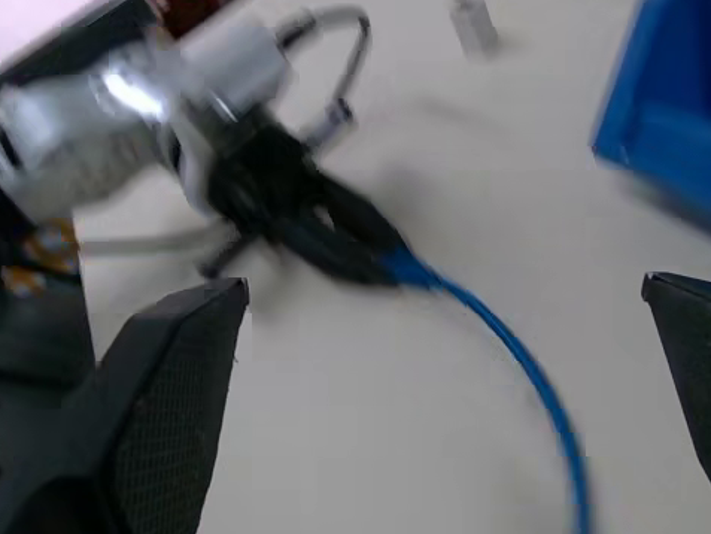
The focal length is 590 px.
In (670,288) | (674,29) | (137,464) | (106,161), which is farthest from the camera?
(106,161)

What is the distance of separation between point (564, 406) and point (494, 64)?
0.824 ft

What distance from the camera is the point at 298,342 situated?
0.308m

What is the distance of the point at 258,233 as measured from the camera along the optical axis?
1.041 feet

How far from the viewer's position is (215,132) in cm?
28.0

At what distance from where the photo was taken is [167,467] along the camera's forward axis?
0.071m

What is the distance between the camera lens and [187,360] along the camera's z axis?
0.077 m

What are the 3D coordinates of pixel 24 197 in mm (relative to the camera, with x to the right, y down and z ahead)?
(-176, -37, 320)

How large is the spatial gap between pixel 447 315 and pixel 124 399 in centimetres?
21.5

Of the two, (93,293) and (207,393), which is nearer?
(207,393)

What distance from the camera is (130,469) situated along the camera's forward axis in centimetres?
6.3

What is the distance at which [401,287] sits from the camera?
0.296 metres

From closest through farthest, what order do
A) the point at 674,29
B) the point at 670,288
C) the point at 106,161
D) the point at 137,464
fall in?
the point at 137,464, the point at 670,288, the point at 674,29, the point at 106,161

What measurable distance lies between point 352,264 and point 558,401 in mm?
119

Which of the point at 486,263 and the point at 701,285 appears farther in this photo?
the point at 486,263

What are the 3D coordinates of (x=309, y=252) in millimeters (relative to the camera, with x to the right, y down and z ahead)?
(-23, -7, 299)

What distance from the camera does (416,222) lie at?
322 millimetres

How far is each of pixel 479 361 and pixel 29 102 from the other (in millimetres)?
264

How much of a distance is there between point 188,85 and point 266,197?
0.212 ft

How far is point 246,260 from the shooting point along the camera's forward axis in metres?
0.371

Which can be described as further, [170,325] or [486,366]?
[486,366]

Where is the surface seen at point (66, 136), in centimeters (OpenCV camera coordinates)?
(-14.8, -6.7, 30.5)

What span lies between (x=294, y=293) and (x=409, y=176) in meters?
0.097
